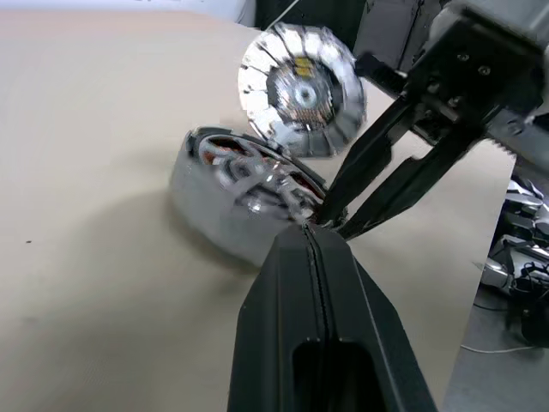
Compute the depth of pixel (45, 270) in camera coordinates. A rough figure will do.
around 146 millimeters
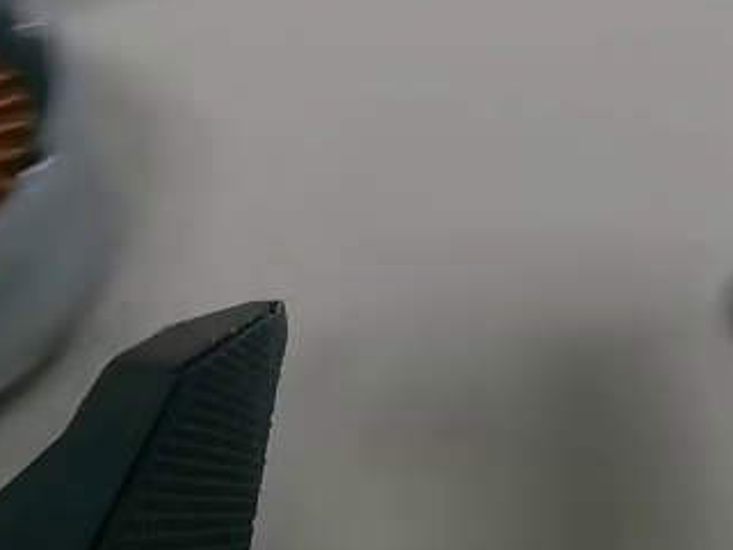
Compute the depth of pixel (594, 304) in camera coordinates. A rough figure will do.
around 137 millimeters
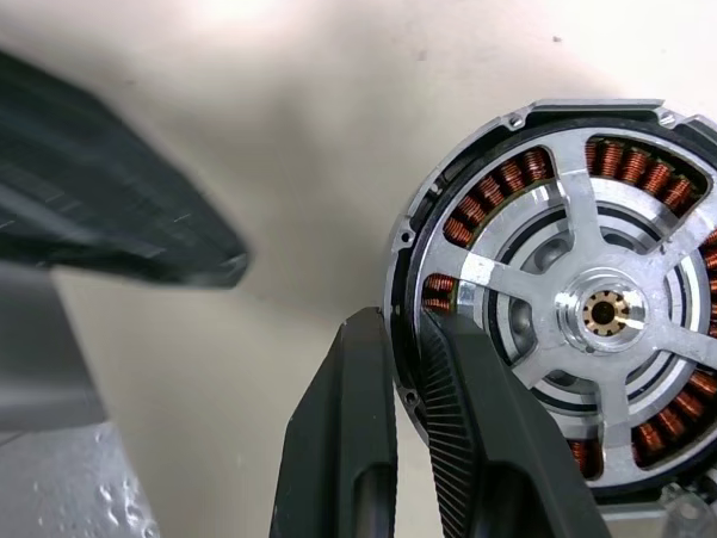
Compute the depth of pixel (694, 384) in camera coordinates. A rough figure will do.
around 92 millimeters
